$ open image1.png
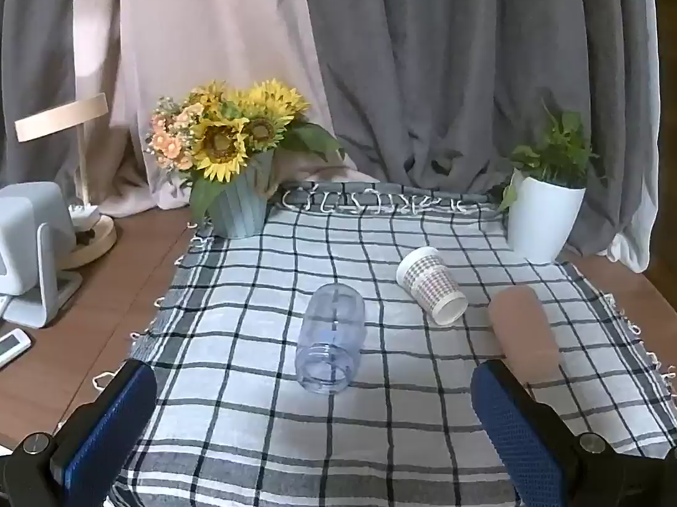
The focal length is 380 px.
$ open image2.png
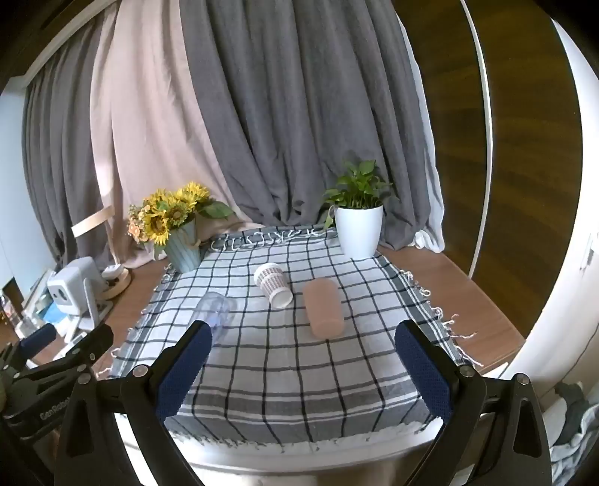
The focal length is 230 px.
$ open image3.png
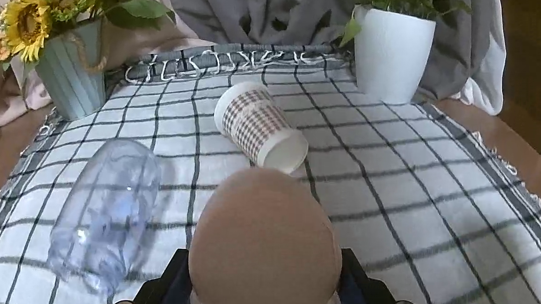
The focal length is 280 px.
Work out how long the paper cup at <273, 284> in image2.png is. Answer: approx. 11.2 centimetres
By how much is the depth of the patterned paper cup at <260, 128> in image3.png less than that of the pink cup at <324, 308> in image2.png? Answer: 15.4 centimetres
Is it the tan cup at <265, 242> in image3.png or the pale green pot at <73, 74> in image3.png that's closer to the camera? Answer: the tan cup
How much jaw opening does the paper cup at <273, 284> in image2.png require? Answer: approx. 6.1 centimetres
